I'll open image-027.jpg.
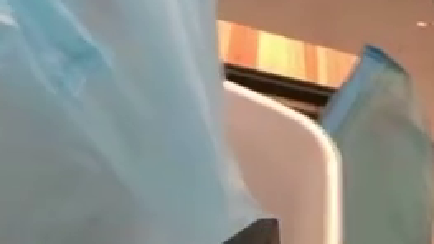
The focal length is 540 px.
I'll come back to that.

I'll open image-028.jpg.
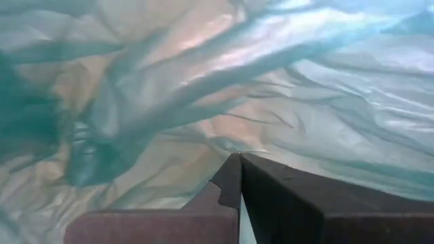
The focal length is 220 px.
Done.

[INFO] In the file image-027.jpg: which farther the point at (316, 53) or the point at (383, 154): the point at (316, 53)
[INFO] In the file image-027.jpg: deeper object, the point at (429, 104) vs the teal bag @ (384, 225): the point at (429, 104)
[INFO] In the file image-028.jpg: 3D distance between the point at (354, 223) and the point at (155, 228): 0.03 metres
